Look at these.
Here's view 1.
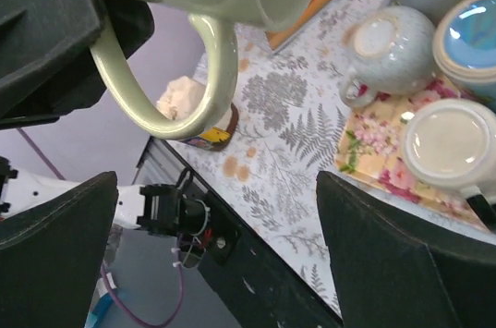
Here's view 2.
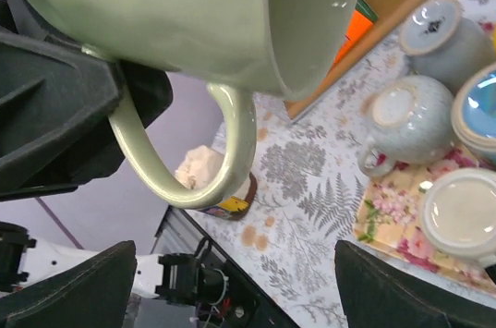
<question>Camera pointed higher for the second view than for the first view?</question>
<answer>yes</answer>
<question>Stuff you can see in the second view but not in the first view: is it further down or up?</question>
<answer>up</answer>
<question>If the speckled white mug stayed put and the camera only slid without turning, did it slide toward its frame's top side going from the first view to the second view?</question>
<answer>yes</answer>
